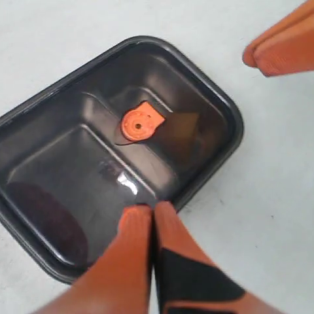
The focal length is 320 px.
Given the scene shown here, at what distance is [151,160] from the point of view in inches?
13.26

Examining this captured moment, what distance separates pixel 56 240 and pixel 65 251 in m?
0.012

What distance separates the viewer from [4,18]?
363 millimetres

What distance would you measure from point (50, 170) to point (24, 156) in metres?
0.027

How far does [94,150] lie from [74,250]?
0.319 ft

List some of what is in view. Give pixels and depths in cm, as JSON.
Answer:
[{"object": "sausage", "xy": [45, 216], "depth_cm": 28.9}, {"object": "lid", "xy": [72, 164], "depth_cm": 31.4}]

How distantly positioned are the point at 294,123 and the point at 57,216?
1.021 feet

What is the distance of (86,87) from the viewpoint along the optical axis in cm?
32.0

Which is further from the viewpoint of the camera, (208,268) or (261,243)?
(261,243)

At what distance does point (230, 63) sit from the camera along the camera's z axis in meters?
0.434

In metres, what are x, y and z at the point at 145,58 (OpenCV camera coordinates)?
(-0.012, -0.106, 0.341)

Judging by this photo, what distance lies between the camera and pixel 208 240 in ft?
1.074

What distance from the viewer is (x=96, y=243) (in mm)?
293

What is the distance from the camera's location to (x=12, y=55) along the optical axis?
13.68 inches

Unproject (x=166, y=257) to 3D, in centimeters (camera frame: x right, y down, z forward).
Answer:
(0.2, 2.5, 8.2)

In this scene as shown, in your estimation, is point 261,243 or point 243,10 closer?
point 261,243

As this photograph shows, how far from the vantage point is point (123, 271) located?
7.5cm

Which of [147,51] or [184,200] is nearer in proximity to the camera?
[184,200]
